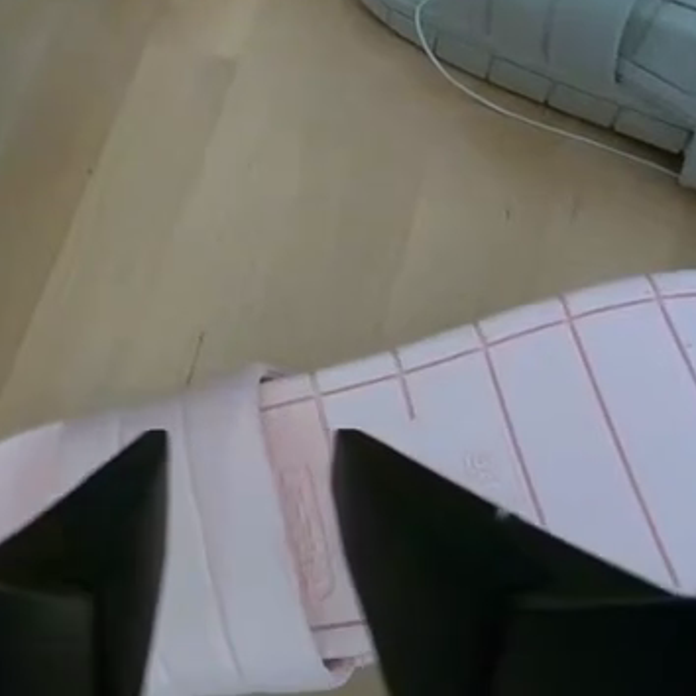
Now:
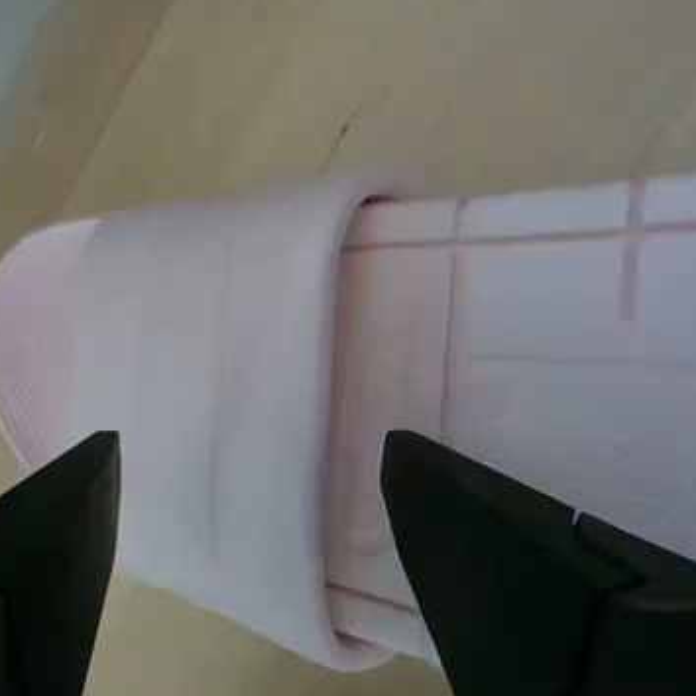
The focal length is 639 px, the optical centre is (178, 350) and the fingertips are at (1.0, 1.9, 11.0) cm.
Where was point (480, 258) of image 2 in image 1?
[330, 401]
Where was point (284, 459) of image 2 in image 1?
[263, 548]
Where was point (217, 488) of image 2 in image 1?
[221, 585]
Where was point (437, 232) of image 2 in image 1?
[305, 392]
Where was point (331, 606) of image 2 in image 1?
[317, 642]
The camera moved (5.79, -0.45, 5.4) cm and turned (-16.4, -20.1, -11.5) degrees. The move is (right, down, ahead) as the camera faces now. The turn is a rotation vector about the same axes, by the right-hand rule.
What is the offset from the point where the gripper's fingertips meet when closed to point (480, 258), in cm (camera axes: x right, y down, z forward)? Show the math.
In image 1: (330, 401)
Lens distortion: small
With the camera's turn undone = (330, 401) rotated by (16.4, 20.1, 11.5) degrees = (608, 269)
Disparity in x = 608 − 480 = 128 px
Pixels from centre = 608 − 178 = 430 px
Depth = (focal length × move right − pixels from centre × move ahead) / disparity = (639 × 5.79 − 430 × 5.4) / 128 = (3699.81 − 2322) / 128 = 1377.81 / 128 = 10.8 cm
Right of the camera = (x − centre x) × depth / focal length = (480 − 178) × 10.8 / 639 = 5.1 cm
Down from the camera = (y − centre y) × depth / focal length = (258 − 350) × 10.8 / 639 = -1.6 cm
From the fingertips = (right, down, depth) − fingertips = (5.1, -1.6, 10.8) − (1.0, 1.9, 11.0) = (4.1, -3.5, -0.2) cm
Is that point where the fingertips would close? no
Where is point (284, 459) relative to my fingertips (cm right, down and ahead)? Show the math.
In image 1: (263, 548)
Lens distortion: small
With the camera's turn undone = (263, 548) rotated by (16.4, 20.1, 11.5) degrees = (474, 406)
Disparity in x = 474 − 284 = 190 px
Pixels from centre = 474 − 178 = 296 px
Depth = (focal length × move right − pixels from centre × move ahead) / disparity = (639 × 5.79 − 296 × 5.4) / 190 = (3699.81 − 1598.4) / 190 = 2101.41 / 190 = 11.1 cm
Right of the camera = (x − centre x) × depth / focal length = (284 − 178) × 11.1 / 639 = 1.8 cm
Down from the camera = (y − centre y) × depth / focal length = (459 − 350) × 11.1 / 639 = 1.9 cm
From the fingertips = (right, down, depth) − fingertips = (1.8, 1.9, 11.1) − (1.0, 1.9, 11.0) = (0.8, 0.0, 0.1) cm
Is that point where the fingertips would close? yes
